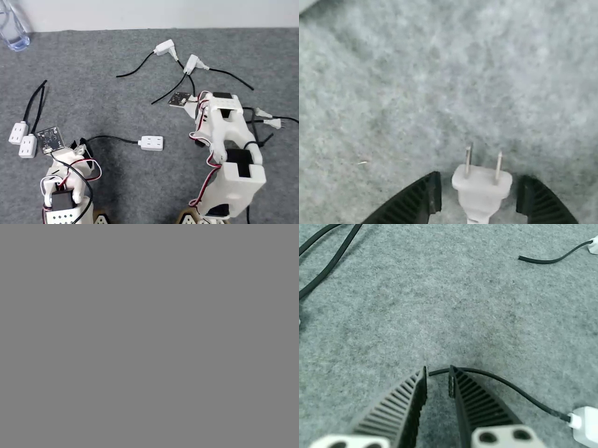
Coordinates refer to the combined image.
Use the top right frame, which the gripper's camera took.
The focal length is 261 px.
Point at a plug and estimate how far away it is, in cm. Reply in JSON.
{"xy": [482, 183], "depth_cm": 12.1}
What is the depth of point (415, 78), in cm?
11.0
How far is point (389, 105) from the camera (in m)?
0.117
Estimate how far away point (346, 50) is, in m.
0.108
